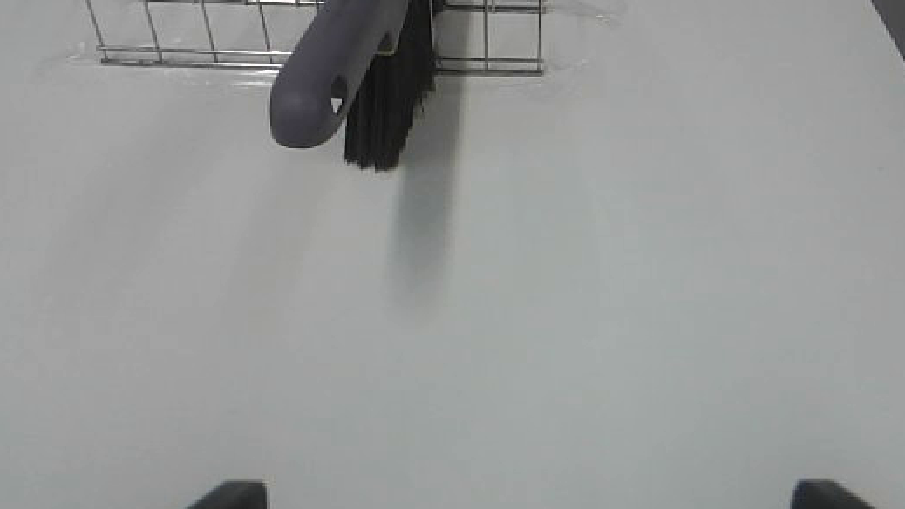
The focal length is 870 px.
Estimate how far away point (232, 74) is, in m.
0.59
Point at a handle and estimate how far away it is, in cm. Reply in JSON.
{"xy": [358, 25], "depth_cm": 40.7}
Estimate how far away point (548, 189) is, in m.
0.52
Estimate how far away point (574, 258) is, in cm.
48.7
